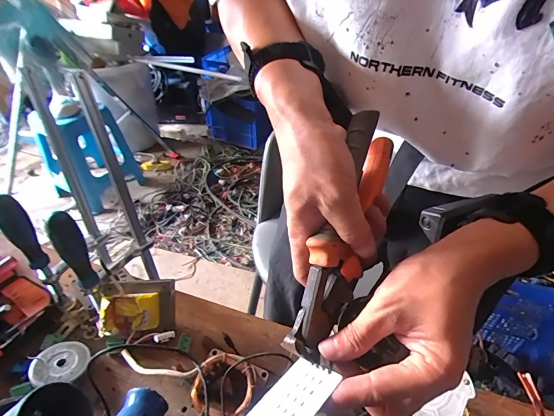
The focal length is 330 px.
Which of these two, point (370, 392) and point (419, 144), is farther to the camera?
point (419, 144)

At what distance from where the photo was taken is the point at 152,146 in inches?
92.53

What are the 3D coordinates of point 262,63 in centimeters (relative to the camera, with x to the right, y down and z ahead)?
(-1.2, -12.3, 27.9)

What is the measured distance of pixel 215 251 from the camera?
157.5 cm

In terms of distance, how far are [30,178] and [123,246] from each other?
1034mm

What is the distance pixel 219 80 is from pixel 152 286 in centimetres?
204.1

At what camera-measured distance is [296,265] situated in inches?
10.15

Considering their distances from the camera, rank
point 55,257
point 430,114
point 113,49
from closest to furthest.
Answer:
point 430,114, point 55,257, point 113,49

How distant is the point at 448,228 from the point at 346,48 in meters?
0.17

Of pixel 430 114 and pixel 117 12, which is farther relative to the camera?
pixel 117 12

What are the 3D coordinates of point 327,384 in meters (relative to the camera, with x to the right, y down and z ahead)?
(0.032, 0.111, 0.206)

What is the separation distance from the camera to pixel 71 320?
47.1 cm

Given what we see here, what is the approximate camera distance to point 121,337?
17.00 inches

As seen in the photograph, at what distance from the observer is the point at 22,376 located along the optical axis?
0.41m

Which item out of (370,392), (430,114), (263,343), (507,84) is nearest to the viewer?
(370,392)

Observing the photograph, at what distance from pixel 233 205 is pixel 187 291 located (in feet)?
2.13

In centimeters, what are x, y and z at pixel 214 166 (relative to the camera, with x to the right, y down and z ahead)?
(-41.5, -27.7, 219.5)

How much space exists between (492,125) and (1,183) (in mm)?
2587

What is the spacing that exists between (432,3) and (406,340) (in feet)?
0.74

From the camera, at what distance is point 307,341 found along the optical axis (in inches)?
9.06

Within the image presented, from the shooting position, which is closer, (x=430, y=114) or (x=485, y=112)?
(x=485, y=112)

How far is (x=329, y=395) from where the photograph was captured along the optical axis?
0.20 metres

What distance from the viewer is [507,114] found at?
0.802ft
